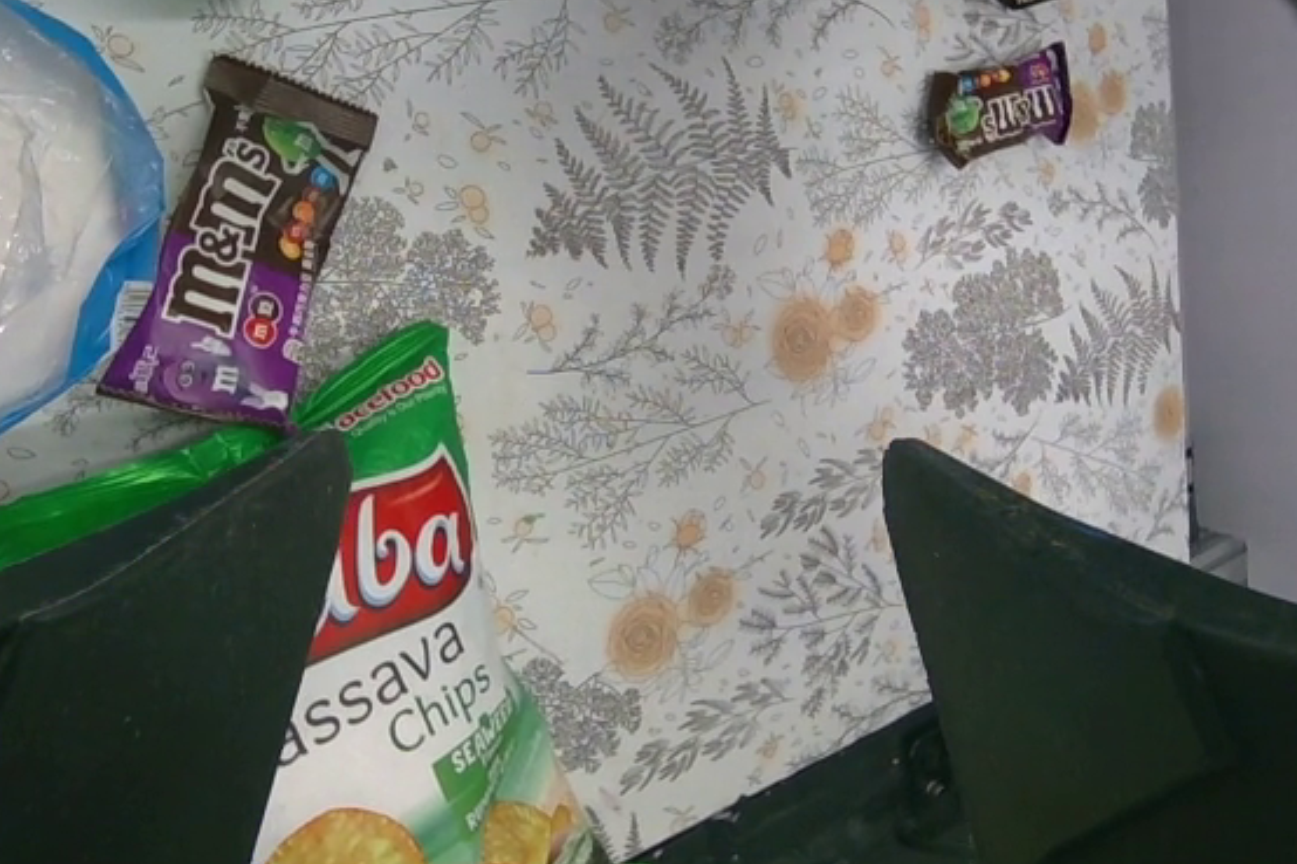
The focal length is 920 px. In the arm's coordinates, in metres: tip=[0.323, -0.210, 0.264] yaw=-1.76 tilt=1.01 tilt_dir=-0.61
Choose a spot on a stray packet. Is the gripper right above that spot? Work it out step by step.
Stray packet: at (209, 350)
Spot straight below the gripper: (296, 398)
Error right in the picture ≈ -0.029 m
Error up in the picture ≈ 0.017 m
Picture right, in the arm's axes = (cos(yaw), sin(yaw)) = (cos(-1.76), sin(-1.76)) = (-0.188, -0.982)
Picture up, in the arm's axes = (-sin(yaw), cos(yaw)) = (0.982, -0.188)
Move = error right × picture right + error up × picture up = -0.029 × (-0.188, -0.982) + 0.017 × (0.982, -0.188) = (0.022, 0.025) m
Goal = tip + move = (0.323, -0.210) + (0.022, 0.025) = (0.345, -0.185) m
Distance to move = √(0.022² + 0.025²) = 0.033 m
Lined up (within 0.02 m)? 0.033 ≥ 0.02, so no
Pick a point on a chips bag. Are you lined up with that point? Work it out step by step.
Chips bag: at (422, 787)
Spot straight below the gripper: (296, 398)
Error right in the picture ≈ 0.028 m
Error up in the picture ≈ -0.125 m
Picture right, in the arm's axes = (cos(yaw), sin(yaw)) = (cos(-1.76), sin(-1.76)) = (-0.188, -0.982)
Picture up, in the arm's axes = (-sin(yaw), cos(yaw)) = (0.982, -0.188)
Move = error right × picture right + error up × picture up = 0.028 × (-0.188, -0.982) + (-0.125) × (0.982, -0.188) = (-0.128, -0.004) m
Goal = tip + move = (0.323, -0.210) + (-0.128, -0.004) = (0.195, -0.214) m
Distance to move = √((-0.128)² + (-0.004)²) = 0.128 m
Lined up (within 0.02 m)? 0.128 ≥ 0.02, so no
